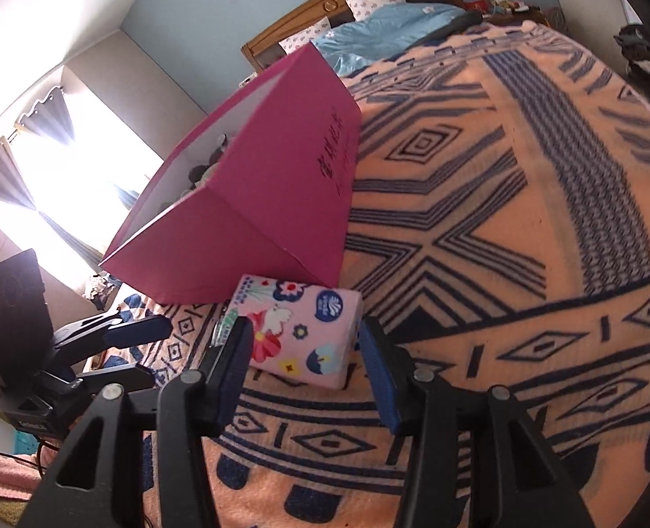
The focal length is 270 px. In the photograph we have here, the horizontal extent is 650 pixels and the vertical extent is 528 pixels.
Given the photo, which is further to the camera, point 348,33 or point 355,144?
point 348,33

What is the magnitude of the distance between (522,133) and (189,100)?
3342 millimetres

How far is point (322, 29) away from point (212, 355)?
7.019 feet

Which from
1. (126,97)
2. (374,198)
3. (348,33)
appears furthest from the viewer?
(126,97)

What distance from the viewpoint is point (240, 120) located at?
12.56 inches

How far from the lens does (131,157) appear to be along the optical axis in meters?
2.086

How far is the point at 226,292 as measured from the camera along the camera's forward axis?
0.691 feet

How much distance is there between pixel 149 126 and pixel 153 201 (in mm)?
2616

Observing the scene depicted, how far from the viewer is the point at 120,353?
33.4cm

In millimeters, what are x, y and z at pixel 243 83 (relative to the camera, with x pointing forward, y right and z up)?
(2205, -785, 1783)

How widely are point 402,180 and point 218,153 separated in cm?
26.6

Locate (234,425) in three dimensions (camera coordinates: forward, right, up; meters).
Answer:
(0.159, -0.061, -0.113)

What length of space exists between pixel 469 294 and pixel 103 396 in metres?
0.158

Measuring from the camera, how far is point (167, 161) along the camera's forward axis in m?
0.361

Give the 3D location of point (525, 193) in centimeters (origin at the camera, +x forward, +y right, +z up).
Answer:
(12.7, 12.0, 4.0)

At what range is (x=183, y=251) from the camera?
0.526 feet

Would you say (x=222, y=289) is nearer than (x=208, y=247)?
No

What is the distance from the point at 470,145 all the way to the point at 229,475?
0.285m

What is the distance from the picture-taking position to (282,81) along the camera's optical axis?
0.158 m

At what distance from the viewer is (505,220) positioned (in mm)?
129

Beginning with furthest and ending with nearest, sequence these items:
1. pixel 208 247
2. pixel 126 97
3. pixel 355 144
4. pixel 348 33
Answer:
1. pixel 126 97
2. pixel 348 33
3. pixel 355 144
4. pixel 208 247

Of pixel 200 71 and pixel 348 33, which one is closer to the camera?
pixel 348 33

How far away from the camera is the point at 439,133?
19.3cm
